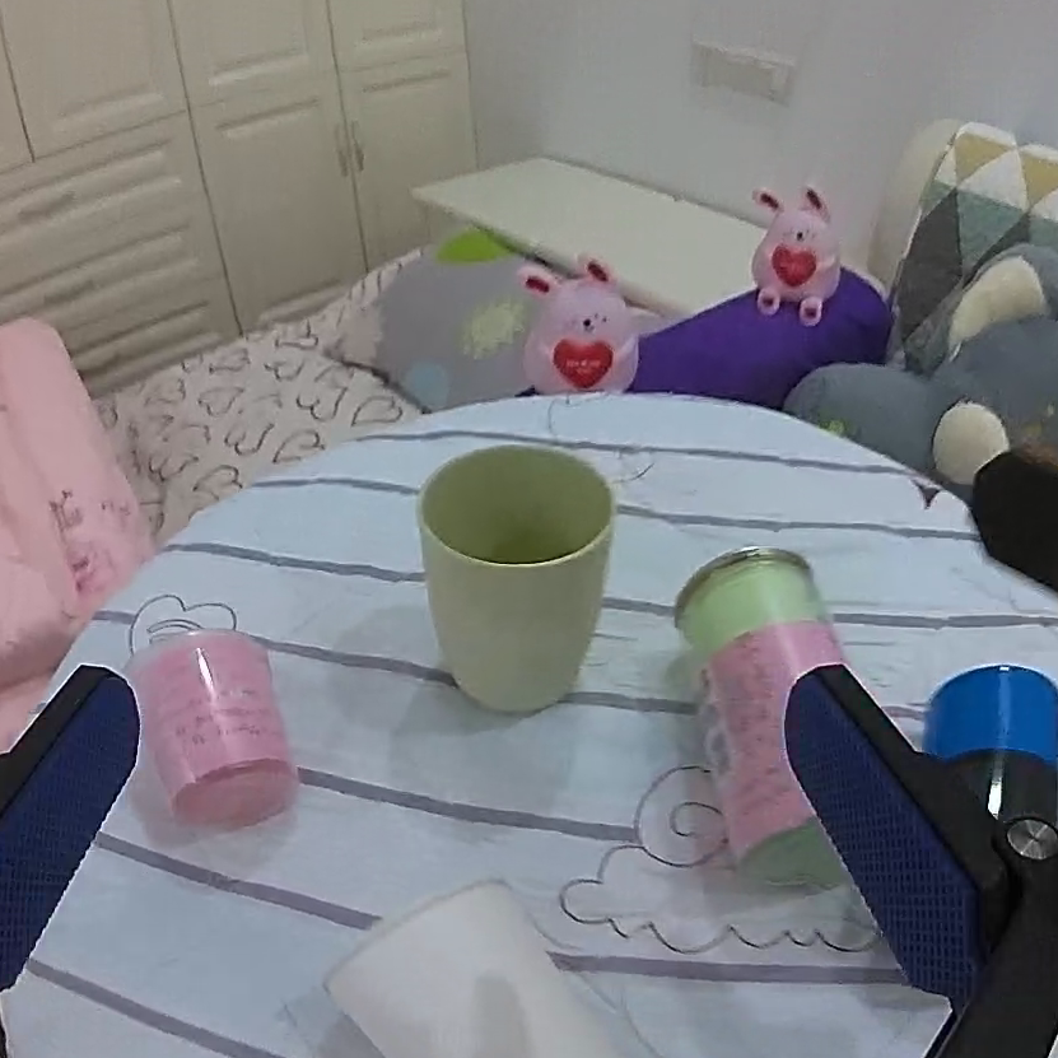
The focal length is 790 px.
What distance is there between the pink-labelled can near (755,707) and the white cup near (476,1020) (mm)?
Answer: 149
Pick the nearer of the round worktop near (918,527) and the small pink cup near (213,730).
Answer: small pink cup
I'm about to grab the green cup near (514,578). How wide is it (mm)?
Answer: 70
I need the length of the green cup near (514,578). Measure in mm.
Answer: 117
For this photo, is the blue-capped dark bottle near (996,730) or the white cup near (476,1020) closer to the camera?
Answer: white cup
